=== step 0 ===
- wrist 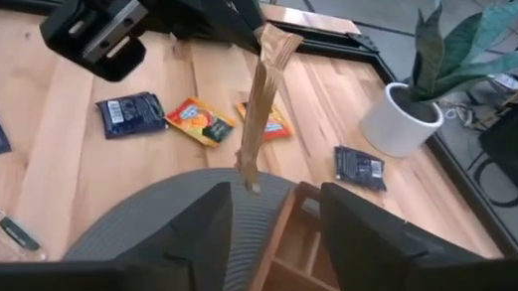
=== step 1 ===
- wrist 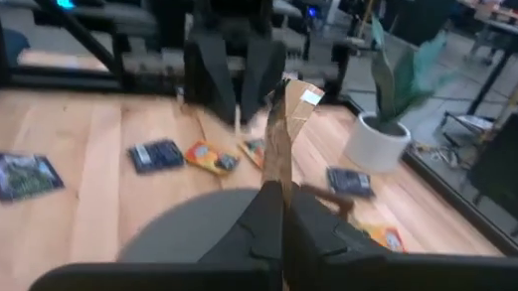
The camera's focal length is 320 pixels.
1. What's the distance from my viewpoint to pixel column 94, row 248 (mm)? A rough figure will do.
333 mm
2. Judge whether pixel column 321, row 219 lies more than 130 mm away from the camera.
nope
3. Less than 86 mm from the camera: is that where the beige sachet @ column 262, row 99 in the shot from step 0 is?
nope
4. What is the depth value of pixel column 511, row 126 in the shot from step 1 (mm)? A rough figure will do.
2048 mm
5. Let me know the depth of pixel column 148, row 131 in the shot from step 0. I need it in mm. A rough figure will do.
386 mm
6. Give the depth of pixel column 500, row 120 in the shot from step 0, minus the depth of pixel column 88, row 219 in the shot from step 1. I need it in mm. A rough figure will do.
1721 mm
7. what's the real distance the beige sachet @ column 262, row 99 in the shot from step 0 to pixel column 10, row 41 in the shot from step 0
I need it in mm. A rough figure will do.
445 mm
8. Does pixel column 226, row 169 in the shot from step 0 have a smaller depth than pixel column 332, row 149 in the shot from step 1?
yep
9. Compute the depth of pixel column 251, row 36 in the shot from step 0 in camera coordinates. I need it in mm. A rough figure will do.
151 mm
